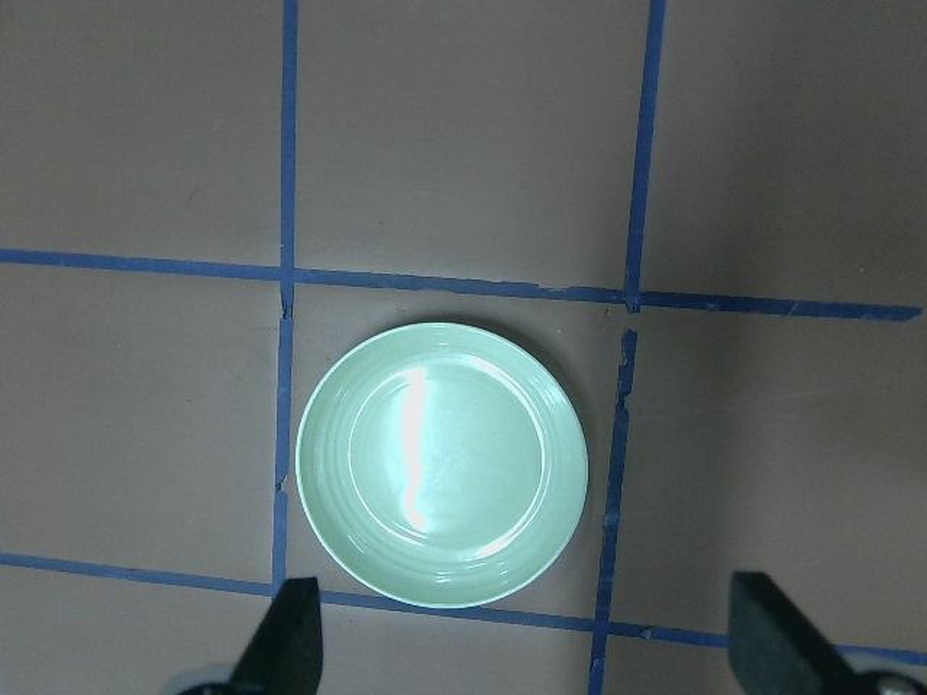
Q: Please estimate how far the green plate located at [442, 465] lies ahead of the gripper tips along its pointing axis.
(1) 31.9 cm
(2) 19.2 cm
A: (1) 31.9 cm
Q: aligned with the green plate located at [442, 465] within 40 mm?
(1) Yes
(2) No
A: (2) No
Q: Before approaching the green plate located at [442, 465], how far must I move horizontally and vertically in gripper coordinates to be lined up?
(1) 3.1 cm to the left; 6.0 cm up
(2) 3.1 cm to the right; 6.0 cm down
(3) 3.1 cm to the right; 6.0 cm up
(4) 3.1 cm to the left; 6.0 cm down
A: (4) 3.1 cm to the left; 6.0 cm down
